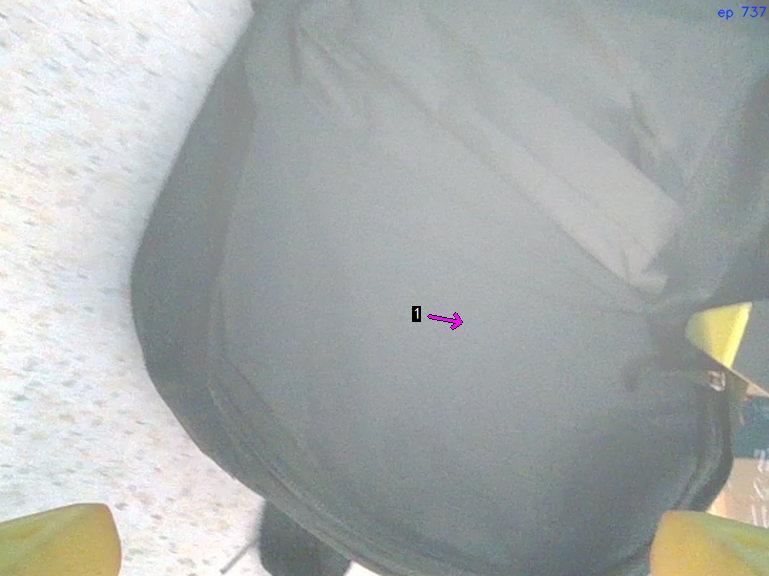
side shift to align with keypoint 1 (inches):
1.4 right
